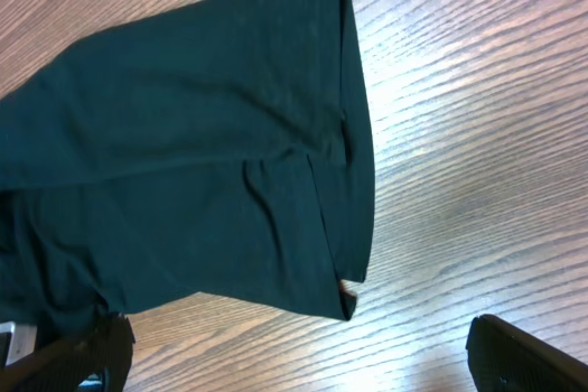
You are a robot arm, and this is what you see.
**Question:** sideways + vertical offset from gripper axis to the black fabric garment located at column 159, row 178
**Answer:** It's 14.1 centimeters left and 5.9 centimeters down.

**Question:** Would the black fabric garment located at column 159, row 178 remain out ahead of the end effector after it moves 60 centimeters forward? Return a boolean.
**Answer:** false

